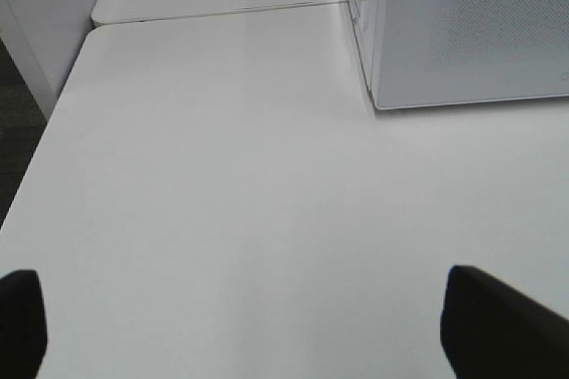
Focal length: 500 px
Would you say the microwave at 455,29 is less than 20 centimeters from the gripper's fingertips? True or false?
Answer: false
